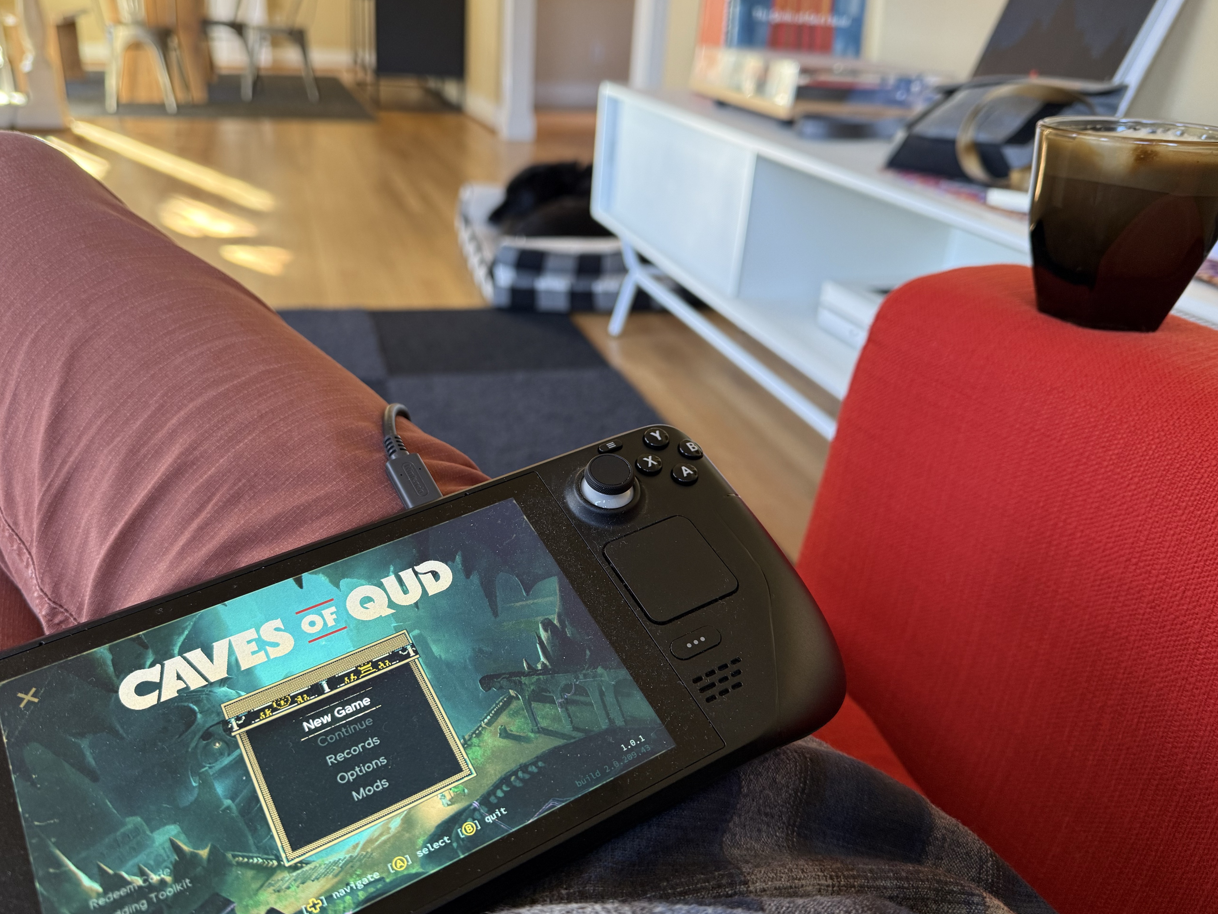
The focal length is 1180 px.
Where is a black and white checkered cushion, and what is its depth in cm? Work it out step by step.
Pixel: (537, 262)
Edges: (455, 228), (651, 307)
Apparent size = √((651 − 455)² + (307 − 228)²) = 211 px
Physical size ≈ 55.0 cm
Distance from the camera = focal length × physical size ÷ apparent size = 1180 × 55.0 ÷ 211 = 307.6 cm
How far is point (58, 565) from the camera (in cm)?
113.8
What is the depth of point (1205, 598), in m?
1.069
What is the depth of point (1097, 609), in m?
1.117
